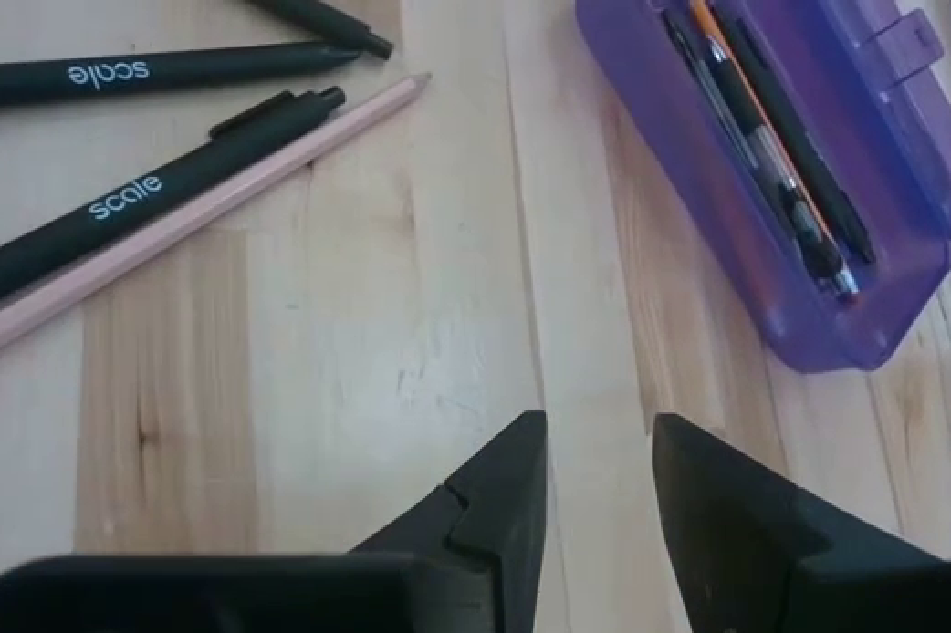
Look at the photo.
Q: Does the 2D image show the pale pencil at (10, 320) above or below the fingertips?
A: In the 2D image, the pale pencil at (10, 320) is above the fingertips.
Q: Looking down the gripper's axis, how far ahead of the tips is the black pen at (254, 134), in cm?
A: Still 9.0cm.
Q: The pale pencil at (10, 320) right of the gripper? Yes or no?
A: no
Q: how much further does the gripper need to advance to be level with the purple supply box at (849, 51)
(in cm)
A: About 25.0cm.
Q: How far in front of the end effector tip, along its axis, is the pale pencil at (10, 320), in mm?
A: Approximately 35mm.
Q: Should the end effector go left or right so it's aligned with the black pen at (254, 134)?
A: Going by the photo, left.
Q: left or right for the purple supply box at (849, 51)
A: Looks like right.
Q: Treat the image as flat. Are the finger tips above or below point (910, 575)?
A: In the image, the finger tips are above point (910, 575).
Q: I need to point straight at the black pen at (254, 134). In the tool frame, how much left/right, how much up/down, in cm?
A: Move 9.8cm left and 5.0cm up.
